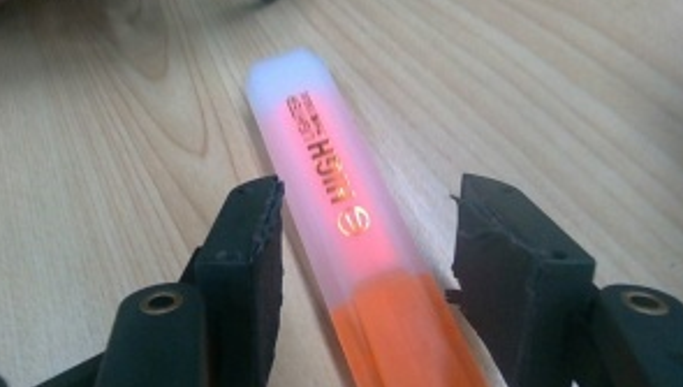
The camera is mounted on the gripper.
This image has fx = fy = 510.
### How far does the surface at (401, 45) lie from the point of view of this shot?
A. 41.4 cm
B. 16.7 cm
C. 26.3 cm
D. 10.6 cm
B.

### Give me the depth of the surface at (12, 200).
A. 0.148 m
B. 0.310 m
A.

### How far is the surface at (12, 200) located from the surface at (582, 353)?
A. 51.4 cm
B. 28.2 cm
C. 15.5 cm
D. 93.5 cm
C.

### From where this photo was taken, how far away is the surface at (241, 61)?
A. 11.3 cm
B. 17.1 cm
B.

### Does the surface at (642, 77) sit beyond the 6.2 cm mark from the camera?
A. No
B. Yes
B.

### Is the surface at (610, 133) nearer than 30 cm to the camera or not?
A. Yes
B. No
A.

